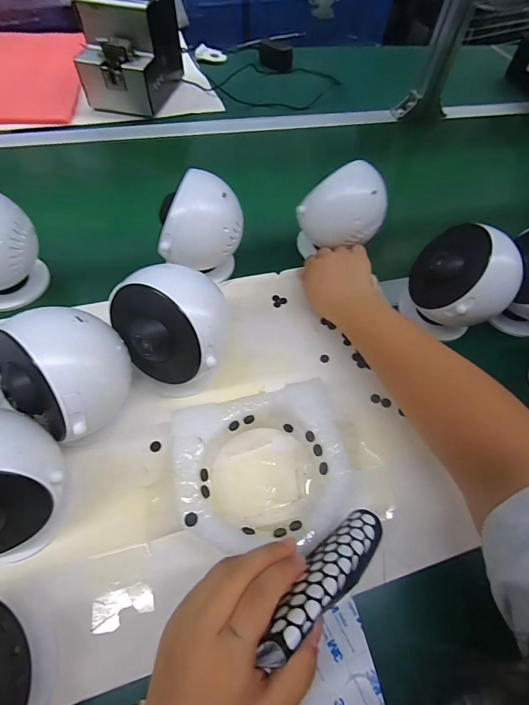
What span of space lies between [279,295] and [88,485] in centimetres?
28.6

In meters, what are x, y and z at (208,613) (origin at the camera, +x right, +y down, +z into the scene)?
(-0.030, 0.143, 0.200)

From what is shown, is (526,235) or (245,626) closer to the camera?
(245,626)

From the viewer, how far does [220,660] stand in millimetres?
186

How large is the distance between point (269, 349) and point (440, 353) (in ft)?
0.593

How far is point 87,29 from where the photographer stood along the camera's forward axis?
0.611 m

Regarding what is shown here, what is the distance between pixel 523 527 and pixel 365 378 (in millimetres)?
198

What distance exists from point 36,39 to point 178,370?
1072mm

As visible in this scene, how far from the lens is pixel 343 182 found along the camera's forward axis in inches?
15.52

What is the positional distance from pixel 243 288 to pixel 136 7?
0.529 metres

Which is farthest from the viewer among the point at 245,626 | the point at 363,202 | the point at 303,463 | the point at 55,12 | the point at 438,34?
the point at 55,12

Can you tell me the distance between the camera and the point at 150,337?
0.302 m

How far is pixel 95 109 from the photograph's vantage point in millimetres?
662

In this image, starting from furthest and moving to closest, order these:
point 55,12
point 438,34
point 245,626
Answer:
point 55,12, point 438,34, point 245,626

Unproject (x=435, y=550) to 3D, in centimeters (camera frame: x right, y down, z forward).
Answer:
(14.2, 16.4, 29.6)

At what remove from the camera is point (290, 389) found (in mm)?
347

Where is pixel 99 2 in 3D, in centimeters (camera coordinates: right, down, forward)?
(-27.1, -57.7, 58.0)

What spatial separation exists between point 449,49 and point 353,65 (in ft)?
0.913

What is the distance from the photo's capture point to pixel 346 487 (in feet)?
0.979

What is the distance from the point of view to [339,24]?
3.200ft

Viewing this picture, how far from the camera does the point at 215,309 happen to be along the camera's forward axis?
0.318 meters

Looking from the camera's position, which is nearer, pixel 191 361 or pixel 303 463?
pixel 191 361

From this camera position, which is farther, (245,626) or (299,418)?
(299,418)
